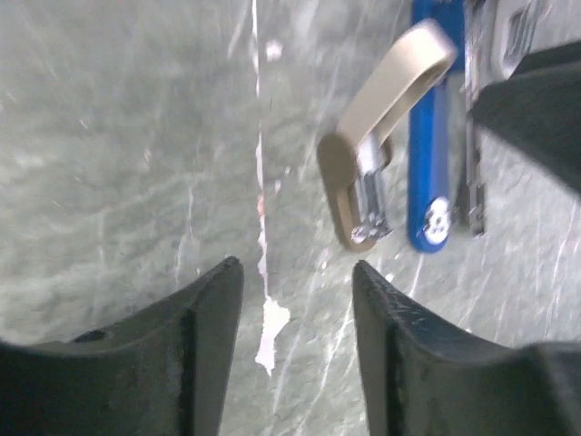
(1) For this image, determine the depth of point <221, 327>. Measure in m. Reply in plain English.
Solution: In camera coordinates, point <221, 327> has a depth of 0.113 meters.
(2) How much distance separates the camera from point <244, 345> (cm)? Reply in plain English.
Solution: Measured from the camera, point <244, 345> is 18.2 centimeters away.
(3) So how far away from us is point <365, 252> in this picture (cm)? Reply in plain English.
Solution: Measured from the camera, point <365, 252> is 22.0 centimeters away.
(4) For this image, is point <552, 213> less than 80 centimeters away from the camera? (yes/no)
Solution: yes
